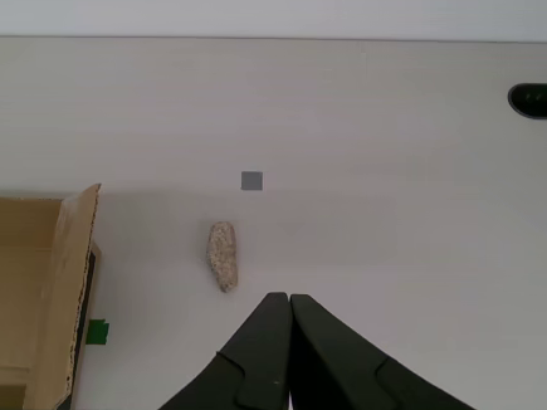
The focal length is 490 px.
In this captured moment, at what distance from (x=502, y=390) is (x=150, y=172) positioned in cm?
43.0

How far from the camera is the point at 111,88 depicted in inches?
24.86

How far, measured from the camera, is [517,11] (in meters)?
0.664

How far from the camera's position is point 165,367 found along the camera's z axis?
45.2 centimetres

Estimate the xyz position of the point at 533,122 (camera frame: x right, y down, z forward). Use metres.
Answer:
(0.324, -0.102, 0.632)

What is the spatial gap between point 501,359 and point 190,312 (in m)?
0.306

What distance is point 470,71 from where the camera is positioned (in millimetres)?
674

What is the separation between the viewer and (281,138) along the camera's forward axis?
23.64 inches

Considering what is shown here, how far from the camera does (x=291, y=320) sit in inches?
3.51

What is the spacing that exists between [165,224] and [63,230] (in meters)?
0.155

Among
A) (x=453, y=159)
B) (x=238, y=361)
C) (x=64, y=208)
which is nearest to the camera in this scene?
(x=238, y=361)

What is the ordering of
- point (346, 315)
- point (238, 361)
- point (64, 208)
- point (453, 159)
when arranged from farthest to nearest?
1. point (453, 159)
2. point (346, 315)
3. point (64, 208)
4. point (238, 361)

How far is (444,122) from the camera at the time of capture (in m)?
0.624

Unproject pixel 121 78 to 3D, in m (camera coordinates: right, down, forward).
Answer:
(-0.201, -0.166, 0.642)

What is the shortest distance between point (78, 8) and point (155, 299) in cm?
41.3

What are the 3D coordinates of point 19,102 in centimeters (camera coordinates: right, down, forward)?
(-32.6, -13.1, 61.2)

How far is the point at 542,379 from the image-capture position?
471mm

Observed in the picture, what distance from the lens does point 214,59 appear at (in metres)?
0.667

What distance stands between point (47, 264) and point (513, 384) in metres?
0.476

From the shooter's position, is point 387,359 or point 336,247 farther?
point 336,247

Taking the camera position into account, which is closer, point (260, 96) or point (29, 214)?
point (29, 214)

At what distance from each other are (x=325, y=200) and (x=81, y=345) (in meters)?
0.299

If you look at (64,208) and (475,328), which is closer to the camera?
(64,208)
